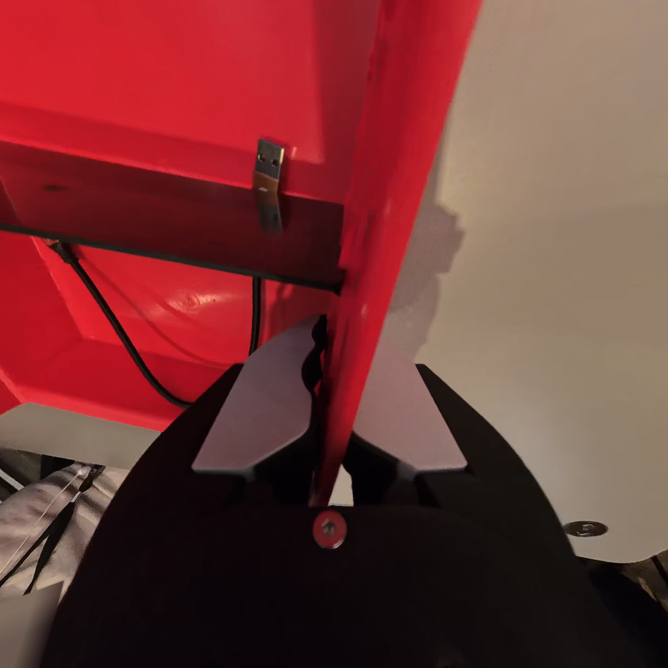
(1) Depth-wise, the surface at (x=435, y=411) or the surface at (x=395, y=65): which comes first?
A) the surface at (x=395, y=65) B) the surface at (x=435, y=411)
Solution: A
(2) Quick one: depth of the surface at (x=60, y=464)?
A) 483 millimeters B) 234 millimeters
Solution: A
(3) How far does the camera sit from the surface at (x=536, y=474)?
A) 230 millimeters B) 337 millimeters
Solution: A
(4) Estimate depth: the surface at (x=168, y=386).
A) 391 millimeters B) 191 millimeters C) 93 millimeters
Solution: B
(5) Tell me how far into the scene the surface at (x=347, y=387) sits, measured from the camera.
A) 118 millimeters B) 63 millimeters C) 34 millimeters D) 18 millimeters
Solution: B
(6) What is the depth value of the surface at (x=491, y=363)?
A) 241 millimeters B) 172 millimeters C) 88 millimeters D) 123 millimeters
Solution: B
